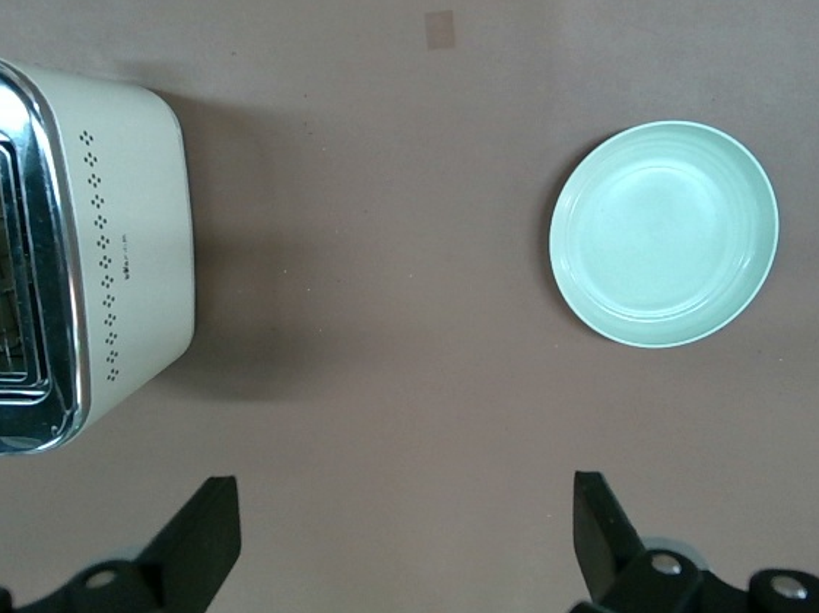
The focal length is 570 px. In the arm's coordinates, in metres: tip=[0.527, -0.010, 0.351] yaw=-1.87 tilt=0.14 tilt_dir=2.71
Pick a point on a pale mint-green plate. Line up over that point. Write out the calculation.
Pale mint-green plate: at (666, 216)
Where the gripper would land: (440, 253)
Gap right in the picture ≈ 0.201 m
Gap up in the picture ≈ 0.030 m
Picture right, in the arm's axes = (cos(yaw), sin(yaw)) = (cos(-1.87), sin(-1.87)) = (-0.295, -0.956)
Picture up, in the arm's axes = (-sin(yaw), cos(yaw)) = (0.956, -0.295)
Move = gap right * picture right + gap up * picture up = 0.201 * (-0.295, -0.956) + 0.030 * (0.956, -0.295) = (-0.031, -0.201) m
New position = tip + move = (0.527, -0.010) + (-0.031, -0.201) = (0.496, -0.211) m
Distance to move = sqrt((-0.031)^2 + (-0.201)^2) = 0.203 m
Already lined up (within 0.02 m)? 0.203 >= 0.02, so no
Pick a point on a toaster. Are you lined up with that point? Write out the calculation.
Toaster: at (82, 207)
Where the gripper would land: (440, 253)
Gap right in the picture ≈ -0.215 m
Gap up in the picture ≈ 0.065 m
Picture right, in the arm's axes = (cos(yaw), sin(yaw)) = (cos(-1.87), sin(-1.87)) = (-0.295, -0.956)
Picture up, in the arm's axes = (-sin(yaw), cos(yaw)) = (0.956, -0.295)
Move = gap right * picture right + gap up * picture up = -0.215 * (-0.295, -0.956) + 0.065 * (0.956, -0.295) = (0.126, 0.186) m
New position = tip + move = (0.527, -0.010) + (0.126, 0.186) = (0.653, 0.176) m
Distance to move = sqrt(0.126^2 + 0.186^2) = 0.225 m
Lined up (within 0.02 m)? 0.225 >= 0.02, so no
